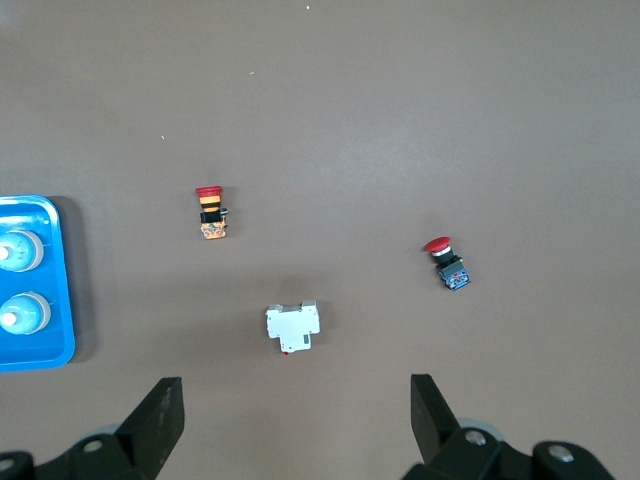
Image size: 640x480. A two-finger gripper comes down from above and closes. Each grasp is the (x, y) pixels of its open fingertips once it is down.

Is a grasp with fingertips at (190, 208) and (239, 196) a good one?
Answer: Yes

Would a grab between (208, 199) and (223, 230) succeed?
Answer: No

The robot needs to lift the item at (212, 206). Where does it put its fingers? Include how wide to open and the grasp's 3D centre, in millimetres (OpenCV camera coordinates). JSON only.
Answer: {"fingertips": [[197, 214], [234, 210]], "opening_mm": 58, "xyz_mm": [-162, -44, 590]}

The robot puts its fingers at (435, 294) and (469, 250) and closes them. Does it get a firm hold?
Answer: Yes

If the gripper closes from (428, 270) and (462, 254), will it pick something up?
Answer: Yes

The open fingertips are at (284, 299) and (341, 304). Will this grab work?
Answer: No

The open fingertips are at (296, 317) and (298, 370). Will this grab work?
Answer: No

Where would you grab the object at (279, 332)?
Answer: [[266, 327], [323, 320]]

